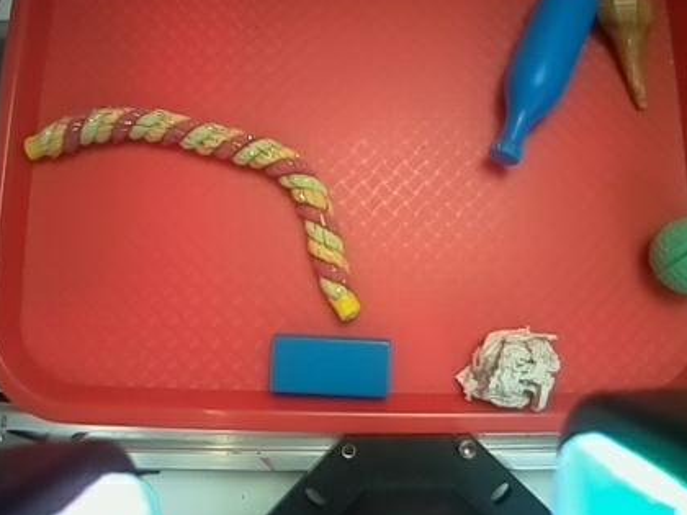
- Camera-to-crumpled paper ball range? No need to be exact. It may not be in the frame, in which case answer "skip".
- 26cm.
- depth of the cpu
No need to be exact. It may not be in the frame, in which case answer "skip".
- skip
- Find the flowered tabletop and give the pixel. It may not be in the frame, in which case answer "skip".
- skip
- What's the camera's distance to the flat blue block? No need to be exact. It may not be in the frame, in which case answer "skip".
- 28cm.
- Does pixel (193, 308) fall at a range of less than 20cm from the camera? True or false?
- False.
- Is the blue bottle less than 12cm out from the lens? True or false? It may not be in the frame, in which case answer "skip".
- False.
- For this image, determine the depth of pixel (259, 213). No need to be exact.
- 30cm.
